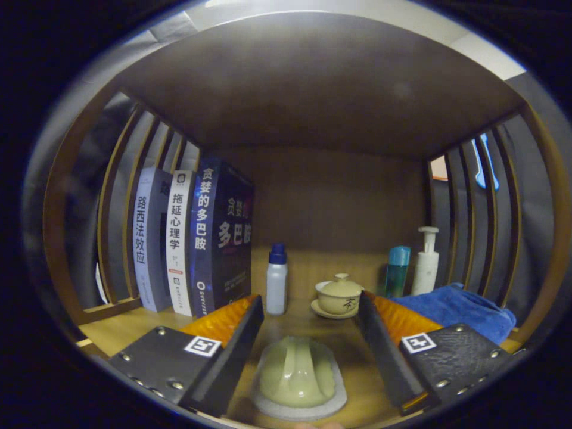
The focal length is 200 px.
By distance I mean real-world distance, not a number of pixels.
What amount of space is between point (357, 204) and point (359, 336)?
0.916 feet

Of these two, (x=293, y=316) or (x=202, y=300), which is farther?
(x=293, y=316)

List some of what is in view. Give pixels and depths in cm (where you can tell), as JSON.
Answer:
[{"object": "countertop", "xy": [123, 331]}, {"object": "back wall", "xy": [338, 202], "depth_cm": 37.8}]

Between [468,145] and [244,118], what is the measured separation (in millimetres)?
399

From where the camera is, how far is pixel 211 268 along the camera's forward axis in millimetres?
227

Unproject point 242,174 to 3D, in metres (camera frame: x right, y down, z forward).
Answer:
(-0.076, -0.078, 0.327)

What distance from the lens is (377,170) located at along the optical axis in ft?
1.236

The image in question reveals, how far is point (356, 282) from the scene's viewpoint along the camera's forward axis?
35.6 cm

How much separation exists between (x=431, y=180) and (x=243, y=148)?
0.426m

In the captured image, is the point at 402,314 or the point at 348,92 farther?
the point at 348,92

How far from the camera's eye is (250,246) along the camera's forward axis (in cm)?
38.0

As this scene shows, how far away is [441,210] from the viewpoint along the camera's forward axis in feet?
1.019

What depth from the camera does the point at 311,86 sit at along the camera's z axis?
0.198 metres

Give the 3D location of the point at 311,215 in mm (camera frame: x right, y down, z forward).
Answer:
(50, 2, 380)

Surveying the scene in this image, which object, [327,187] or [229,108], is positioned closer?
[229,108]

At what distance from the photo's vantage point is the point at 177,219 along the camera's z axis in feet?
0.795

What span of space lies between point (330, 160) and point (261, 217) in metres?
0.198

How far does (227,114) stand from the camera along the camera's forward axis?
0.896 ft
